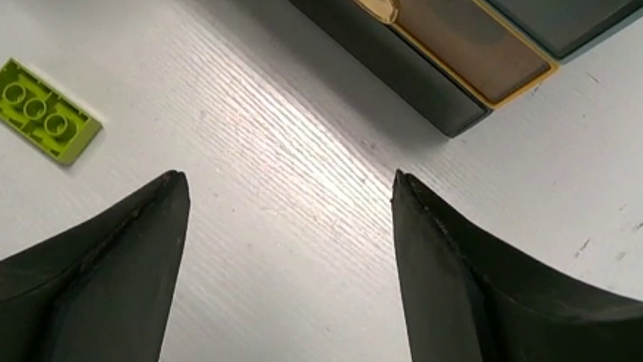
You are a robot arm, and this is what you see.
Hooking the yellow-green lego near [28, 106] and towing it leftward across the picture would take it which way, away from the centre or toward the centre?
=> away from the centre
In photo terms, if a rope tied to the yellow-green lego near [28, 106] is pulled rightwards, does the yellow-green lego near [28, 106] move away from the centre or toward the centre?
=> toward the centre
